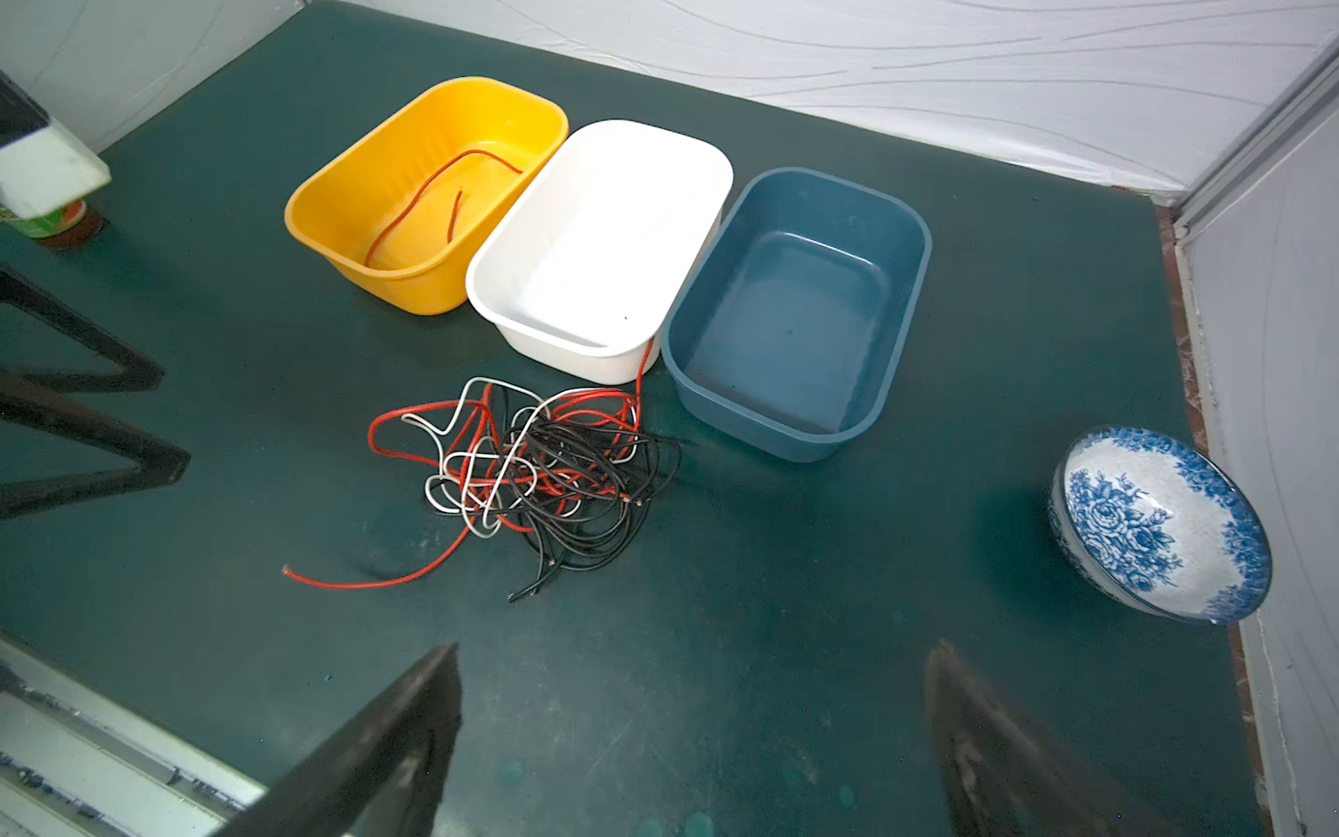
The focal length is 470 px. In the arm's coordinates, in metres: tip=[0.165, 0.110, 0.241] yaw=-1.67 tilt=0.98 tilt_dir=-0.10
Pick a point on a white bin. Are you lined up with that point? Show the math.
White bin: at (579, 271)
Where the gripper would land if lowered vertically: (688, 681)
Offset right in the picture ≈ -0.102 m
Offset up in the picture ≈ 0.322 m
Picture right, in the arm's axes = (cos(yaw), sin(yaw)) = (cos(-1.67), sin(-1.67)) = (-0.099, -0.995)
Picture up, in the arm's axes = (-sin(yaw), cos(yaw)) = (0.995, -0.099)
Move = offset right * picture right + offset up * picture up = -0.102 * (-0.099, -0.995) + 0.322 * (0.995, -0.099) = (0.330, 0.070) m
New position = tip + move = (0.165, 0.110) + (0.330, 0.070) = (0.495, 0.180) m
Distance to move = sqrt(0.330^2 + 0.070^2) = 0.337 m
Lined up (within 0.02 m)? 0.337 >= 0.02, so no
